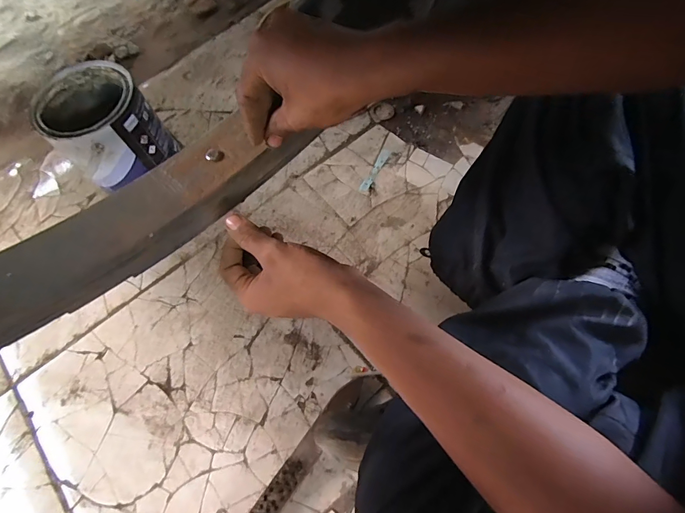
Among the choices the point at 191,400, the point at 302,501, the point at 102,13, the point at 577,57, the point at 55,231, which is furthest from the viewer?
the point at 102,13

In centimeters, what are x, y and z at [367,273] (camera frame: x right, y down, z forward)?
(3.7, 2.5, 57.0)

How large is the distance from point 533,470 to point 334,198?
0.475 metres

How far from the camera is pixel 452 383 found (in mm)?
267

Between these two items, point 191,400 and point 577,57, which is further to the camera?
point 191,400

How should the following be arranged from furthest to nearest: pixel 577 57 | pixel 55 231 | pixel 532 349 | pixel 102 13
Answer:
pixel 102 13 > pixel 532 349 > pixel 55 231 > pixel 577 57

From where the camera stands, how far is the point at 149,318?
567 millimetres

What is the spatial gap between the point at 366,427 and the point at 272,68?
34.6 centimetres

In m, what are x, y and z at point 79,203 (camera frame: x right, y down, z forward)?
(-0.441, -0.088, 0.646)

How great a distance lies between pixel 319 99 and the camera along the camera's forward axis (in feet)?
0.952

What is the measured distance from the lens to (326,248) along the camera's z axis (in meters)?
0.591

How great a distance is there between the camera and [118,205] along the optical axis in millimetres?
340

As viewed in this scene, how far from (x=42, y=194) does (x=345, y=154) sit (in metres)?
0.517

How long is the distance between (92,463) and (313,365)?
0.990ft

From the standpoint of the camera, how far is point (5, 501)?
1.534ft

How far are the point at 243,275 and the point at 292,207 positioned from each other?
0.301m

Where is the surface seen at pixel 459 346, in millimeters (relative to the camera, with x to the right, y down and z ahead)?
(88, 68, 291)

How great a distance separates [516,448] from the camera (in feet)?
0.788

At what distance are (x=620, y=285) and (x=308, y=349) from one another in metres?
0.380

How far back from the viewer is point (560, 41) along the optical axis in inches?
10.22

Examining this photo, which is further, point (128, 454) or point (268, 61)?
point (128, 454)

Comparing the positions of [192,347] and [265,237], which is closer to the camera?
[265,237]

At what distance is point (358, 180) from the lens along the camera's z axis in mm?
646
